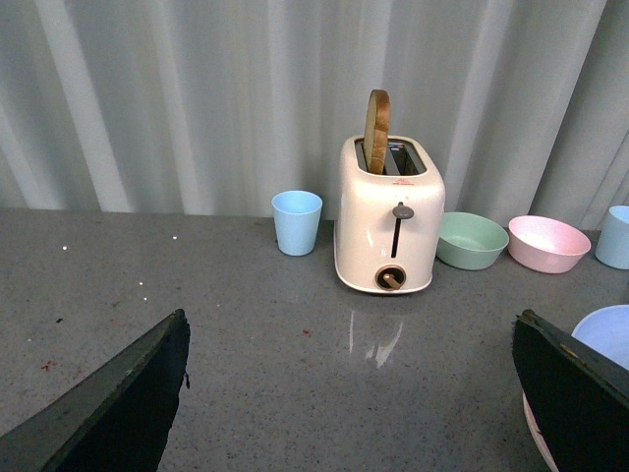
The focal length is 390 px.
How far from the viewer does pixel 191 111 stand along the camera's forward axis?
626 mm

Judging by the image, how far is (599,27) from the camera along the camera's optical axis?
1.859ft

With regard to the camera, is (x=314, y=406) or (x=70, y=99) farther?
(x=70, y=99)

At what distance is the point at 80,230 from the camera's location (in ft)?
2.21

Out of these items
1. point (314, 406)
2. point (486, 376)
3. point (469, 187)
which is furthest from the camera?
point (469, 187)

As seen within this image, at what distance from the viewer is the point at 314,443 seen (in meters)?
0.36

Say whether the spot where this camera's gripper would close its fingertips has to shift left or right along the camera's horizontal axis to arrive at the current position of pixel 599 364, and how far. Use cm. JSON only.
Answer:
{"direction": "right", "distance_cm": 4.8}

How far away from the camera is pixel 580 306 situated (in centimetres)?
54.9

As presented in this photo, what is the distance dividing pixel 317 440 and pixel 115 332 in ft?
0.91

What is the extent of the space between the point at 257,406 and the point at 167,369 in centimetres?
34.1

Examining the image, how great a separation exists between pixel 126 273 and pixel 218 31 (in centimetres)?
38.6

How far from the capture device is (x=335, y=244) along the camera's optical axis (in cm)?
61.0

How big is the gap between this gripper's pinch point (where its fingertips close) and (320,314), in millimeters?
421

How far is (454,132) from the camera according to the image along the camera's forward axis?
63.3cm

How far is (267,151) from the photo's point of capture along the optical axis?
2.174 feet

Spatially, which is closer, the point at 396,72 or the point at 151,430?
the point at 151,430

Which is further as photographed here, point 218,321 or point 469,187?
point 469,187

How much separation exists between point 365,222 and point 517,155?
34.1cm

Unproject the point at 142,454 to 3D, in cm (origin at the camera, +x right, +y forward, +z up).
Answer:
(-3.4, 7.8, -4.2)

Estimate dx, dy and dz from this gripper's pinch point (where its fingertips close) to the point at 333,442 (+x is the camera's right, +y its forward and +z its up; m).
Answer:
(0.009, 0.264, -0.166)

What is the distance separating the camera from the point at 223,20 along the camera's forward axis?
0.58 m

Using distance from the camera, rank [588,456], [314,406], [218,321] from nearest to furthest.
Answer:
1. [588,456]
2. [314,406]
3. [218,321]

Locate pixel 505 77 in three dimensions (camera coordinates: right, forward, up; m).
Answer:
(0.302, 0.613, 0.259)

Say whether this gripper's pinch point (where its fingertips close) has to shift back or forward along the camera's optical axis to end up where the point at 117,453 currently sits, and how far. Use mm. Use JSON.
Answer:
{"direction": "back", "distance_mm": 33}

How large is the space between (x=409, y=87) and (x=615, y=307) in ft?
1.41

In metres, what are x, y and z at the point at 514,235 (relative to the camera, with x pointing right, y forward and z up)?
(0.323, 0.630, 0.010)

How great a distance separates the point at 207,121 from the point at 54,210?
1.146ft
